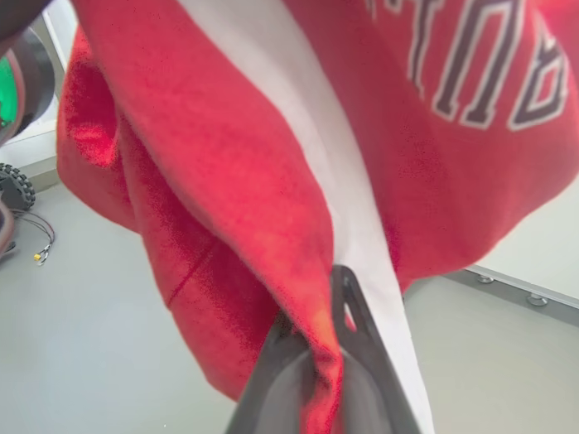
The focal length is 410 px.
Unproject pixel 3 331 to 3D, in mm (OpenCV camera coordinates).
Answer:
(-565, 227, 841)

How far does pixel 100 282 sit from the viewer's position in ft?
2.982

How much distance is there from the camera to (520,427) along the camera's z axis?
59.0cm

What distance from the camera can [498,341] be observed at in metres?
0.738

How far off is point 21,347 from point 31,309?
0.108m

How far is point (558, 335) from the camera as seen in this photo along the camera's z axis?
730mm

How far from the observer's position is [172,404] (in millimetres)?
687

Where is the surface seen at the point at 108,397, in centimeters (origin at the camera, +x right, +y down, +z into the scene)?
(-30.6, 30.6, 71.3)

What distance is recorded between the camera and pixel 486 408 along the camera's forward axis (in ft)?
2.056

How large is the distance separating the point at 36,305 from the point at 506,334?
0.956 metres

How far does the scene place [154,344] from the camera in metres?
0.794

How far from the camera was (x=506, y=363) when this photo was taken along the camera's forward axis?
0.696 metres

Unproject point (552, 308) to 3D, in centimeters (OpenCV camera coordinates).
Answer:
(47.6, 16.8, 71.6)

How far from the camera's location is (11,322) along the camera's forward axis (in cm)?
86.4
